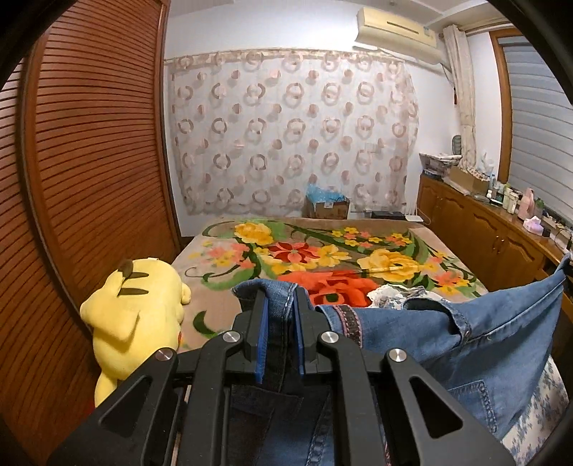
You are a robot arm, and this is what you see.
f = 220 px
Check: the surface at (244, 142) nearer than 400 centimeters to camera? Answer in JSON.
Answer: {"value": true}
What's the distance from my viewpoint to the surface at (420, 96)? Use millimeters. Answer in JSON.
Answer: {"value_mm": 1414}
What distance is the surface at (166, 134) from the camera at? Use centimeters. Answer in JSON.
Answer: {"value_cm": 156.8}
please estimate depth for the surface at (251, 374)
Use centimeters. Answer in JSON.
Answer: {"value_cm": 6.5}
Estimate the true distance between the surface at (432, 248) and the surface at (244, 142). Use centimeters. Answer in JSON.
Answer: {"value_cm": 153.6}
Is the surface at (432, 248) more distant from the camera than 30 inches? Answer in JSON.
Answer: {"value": true}
